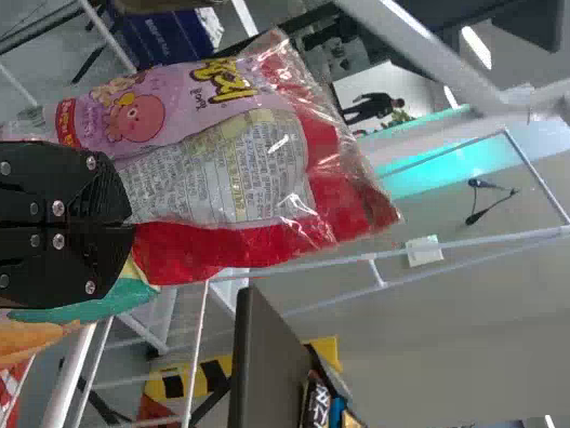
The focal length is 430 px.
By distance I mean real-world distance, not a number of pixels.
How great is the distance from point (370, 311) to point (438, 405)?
56.8 centimetres

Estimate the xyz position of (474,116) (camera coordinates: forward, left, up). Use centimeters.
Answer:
(28.6, -12.6, 6.5)

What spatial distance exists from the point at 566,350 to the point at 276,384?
0.98 meters

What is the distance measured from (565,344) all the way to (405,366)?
495 millimetres

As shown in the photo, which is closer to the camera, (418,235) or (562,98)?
(562,98)

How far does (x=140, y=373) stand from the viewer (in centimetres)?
168.9

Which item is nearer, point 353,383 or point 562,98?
point 562,98

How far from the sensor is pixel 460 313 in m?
1.34

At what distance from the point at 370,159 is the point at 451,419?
181.7 cm

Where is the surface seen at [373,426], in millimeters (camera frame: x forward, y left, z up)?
(1819, -382, -920)

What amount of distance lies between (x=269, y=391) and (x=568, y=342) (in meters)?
0.98

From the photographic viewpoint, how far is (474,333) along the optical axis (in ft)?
4.32

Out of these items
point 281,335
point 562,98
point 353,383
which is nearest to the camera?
point 562,98

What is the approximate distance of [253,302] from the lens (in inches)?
41.68

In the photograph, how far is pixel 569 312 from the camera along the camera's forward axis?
1.23 metres

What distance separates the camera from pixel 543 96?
0.897ft

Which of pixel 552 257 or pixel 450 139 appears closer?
pixel 450 139

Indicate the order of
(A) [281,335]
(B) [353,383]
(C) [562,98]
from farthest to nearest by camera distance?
(B) [353,383] → (A) [281,335] → (C) [562,98]

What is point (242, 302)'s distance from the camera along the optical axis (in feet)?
3.45

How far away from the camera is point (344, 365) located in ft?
4.83

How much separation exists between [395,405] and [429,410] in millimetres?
150

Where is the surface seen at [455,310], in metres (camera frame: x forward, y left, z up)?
(1.352, -0.541, -0.308)

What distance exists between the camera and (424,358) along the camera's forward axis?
4.669 feet
